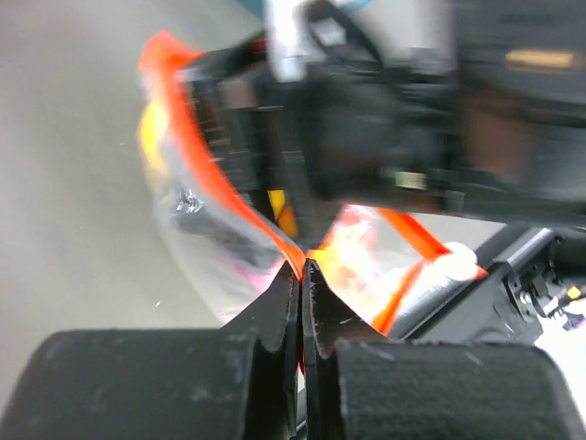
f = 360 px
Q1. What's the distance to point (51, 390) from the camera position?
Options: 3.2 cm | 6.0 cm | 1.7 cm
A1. 3.2 cm

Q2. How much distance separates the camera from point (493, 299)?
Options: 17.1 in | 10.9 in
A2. 17.1 in

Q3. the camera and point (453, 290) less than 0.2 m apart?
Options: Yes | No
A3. No

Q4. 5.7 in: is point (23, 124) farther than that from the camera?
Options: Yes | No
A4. Yes

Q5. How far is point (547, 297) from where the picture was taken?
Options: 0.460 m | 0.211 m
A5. 0.460 m

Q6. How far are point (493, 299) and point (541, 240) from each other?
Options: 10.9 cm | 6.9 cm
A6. 10.9 cm

